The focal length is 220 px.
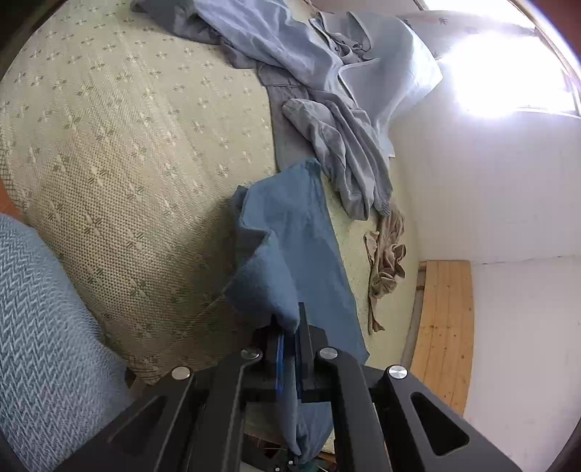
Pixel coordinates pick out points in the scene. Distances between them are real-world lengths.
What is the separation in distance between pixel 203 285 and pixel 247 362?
0.527ft

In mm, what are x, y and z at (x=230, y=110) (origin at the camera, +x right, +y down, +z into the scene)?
(-76, -188, 249)

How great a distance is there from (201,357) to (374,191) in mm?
563

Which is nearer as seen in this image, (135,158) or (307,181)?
(135,158)

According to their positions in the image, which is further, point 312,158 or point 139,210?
point 312,158

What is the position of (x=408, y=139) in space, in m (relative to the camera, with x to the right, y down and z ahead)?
(0.756, -0.694, 1.107)

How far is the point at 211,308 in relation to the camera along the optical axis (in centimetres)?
22.4

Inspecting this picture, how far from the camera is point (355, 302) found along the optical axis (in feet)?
1.61

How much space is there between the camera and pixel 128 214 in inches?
6.26

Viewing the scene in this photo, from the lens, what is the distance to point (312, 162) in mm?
372

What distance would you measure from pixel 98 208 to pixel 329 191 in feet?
1.31

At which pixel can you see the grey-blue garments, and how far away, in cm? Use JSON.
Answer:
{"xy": [337, 145], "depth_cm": 40.2}

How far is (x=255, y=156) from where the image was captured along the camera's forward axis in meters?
0.28

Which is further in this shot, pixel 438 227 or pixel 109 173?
pixel 438 227

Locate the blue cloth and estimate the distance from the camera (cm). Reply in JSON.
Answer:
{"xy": [291, 247], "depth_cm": 31.1}

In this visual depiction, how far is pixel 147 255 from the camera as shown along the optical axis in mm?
174

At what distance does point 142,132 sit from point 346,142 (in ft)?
1.32

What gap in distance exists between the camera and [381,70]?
65.7cm

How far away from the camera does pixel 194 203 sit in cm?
21.5
